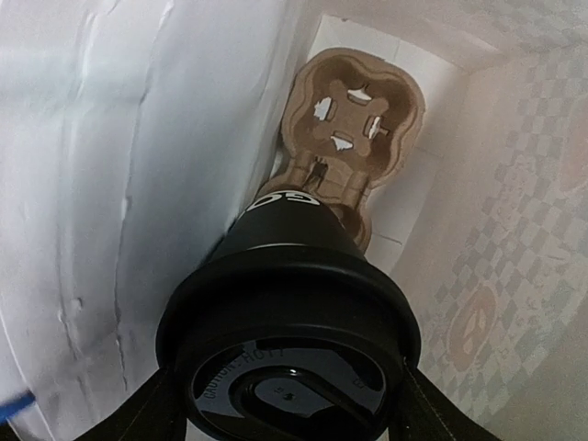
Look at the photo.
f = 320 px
From the camera, how far is the spot at (188, 390) (inches)? Answer in a sentence.
=> The depth is 3.1 inches.
As seen in the photo, which lies farther from the camera: the spot at (321, 142) or the spot at (328, 234)? Answer in a sentence.
=> The spot at (321, 142) lies farther out.
How far from the camera would you say the spot at (326, 186) is (inches)? Answer in a sentence.
=> It's 10.0 inches away.
Is the spot at (365, 187) farther from the camera than the spot at (333, 255), or is it the other way around? Tell me briefly.
=> the spot at (365, 187)
Could you work out the distance between the spot at (326, 186) and the spot at (328, 234) (inches)? Answer in a sentence.
=> It comes to 5.8 inches.
Could you tell me how far apart the spot at (365, 187) and the spot at (321, 142) really are (inches)? Tell me briefly.
=> Roughly 2.0 inches in a straight line.
How far do you reckon the spot at (447, 106) is from the spot at (333, 255) (inches)? Tell me briefly.
=> Just about 9.4 inches.
